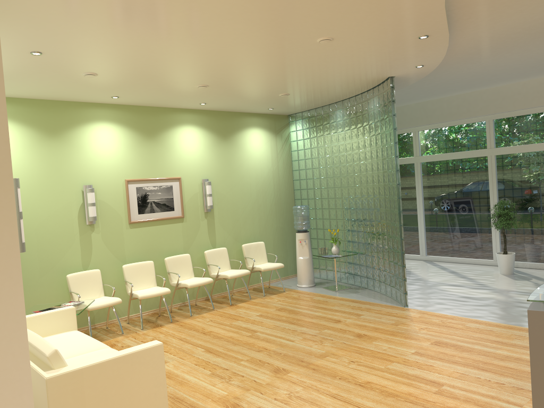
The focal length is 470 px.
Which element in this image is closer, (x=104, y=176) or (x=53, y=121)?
(x=53, y=121)

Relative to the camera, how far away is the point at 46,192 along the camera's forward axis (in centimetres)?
660

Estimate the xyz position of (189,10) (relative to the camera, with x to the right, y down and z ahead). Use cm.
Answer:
(-66, -155, 377)

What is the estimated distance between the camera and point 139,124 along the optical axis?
7554mm

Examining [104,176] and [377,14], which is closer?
[377,14]

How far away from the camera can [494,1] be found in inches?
177

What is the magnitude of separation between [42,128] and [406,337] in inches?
219

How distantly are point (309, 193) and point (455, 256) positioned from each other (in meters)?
3.50

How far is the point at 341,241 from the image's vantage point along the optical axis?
880 cm

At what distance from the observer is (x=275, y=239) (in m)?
9.44

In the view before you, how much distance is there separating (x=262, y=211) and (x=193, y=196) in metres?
1.59

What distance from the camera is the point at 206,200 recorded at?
8.24 m

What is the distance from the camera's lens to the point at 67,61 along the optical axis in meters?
4.91

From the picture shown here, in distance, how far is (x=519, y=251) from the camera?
910 cm

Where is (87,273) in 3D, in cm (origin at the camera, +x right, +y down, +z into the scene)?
(-266, 101, 680)

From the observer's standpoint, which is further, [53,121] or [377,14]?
[53,121]

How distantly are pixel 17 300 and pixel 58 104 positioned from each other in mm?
4824

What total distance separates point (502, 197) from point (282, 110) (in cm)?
464

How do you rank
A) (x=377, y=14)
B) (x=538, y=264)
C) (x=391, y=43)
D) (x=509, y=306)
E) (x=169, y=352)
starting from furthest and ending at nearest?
1. (x=538, y=264)
2. (x=509, y=306)
3. (x=169, y=352)
4. (x=391, y=43)
5. (x=377, y=14)

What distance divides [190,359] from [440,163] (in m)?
7.13

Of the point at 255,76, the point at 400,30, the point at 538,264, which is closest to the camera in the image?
the point at 400,30

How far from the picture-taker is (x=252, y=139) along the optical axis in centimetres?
909

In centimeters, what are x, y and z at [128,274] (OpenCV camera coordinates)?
(-217, 107, 714)
